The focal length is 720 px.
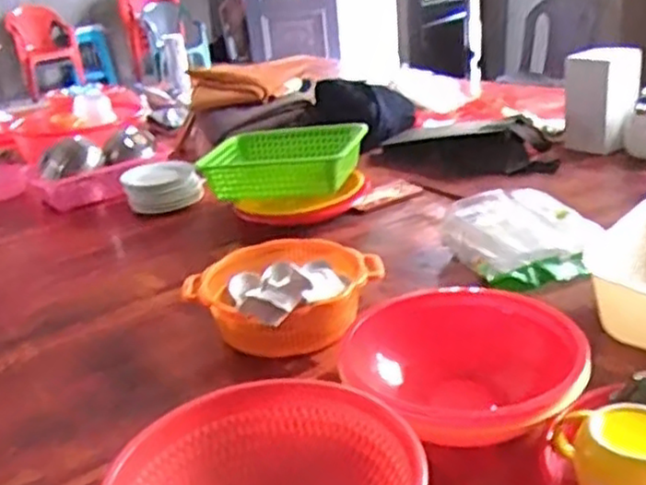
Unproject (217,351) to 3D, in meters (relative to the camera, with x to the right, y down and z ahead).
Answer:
(-0.144, 0.149, 0.975)

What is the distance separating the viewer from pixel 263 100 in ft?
5.618

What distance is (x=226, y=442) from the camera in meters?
0.690

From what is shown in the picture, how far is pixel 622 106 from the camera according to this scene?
1461 mm

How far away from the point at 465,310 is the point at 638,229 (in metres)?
0.358

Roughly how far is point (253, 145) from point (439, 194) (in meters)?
0.405

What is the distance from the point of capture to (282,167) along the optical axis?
1438 millimetres

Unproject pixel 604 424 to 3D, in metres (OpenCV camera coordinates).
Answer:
(0.240, 0.155, 0.608)

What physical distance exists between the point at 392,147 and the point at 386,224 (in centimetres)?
44.9

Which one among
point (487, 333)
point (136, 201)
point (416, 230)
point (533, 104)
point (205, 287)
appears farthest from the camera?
point (533, 104)

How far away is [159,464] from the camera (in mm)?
654

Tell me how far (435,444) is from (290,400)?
0.147 metres

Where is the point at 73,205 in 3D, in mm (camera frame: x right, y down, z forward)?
(-557, -83, 1597)

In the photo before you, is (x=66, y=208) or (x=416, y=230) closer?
(x=416, y=230)

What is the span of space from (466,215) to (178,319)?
46.3cm

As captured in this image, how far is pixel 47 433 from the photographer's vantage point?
0.804 metres

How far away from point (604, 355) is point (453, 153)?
2.493 feet

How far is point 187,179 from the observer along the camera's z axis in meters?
1.507

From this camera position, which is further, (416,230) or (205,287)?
(416,230)

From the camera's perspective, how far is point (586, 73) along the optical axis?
1446 millimetres

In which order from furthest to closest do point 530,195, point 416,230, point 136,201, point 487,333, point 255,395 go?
point 136,201, point 416,230, point 530,195, point 487,333, point 255,395

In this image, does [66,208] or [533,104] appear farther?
[533,104]

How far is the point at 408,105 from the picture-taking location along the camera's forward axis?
67.32 inches
